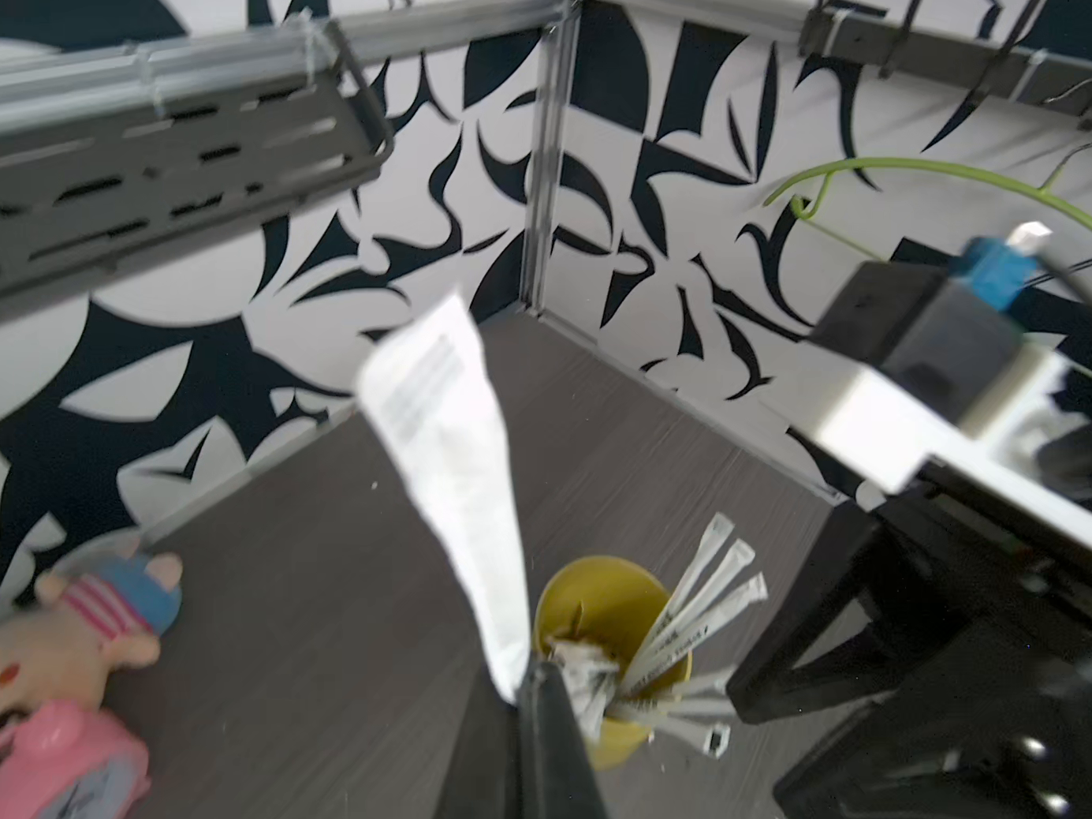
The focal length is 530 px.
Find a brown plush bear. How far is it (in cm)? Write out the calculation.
Location: (91, 630)
Endpoints: (28, 611), (93, 708)
Size in the image = √((93 - 28)² + (708 - 611)²) = 117 px
Real size ≈ 9.3 cm
Depth = focal length × real size / size in the image = 530 × 9.3 / 117 = 42.1 cm
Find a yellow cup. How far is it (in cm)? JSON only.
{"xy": [601, 603], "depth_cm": 45.4}
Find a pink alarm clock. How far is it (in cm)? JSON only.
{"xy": [33, 804], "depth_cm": 33.5}
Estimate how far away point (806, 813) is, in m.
0.157
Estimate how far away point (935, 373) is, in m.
0.127
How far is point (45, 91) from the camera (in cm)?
35.9
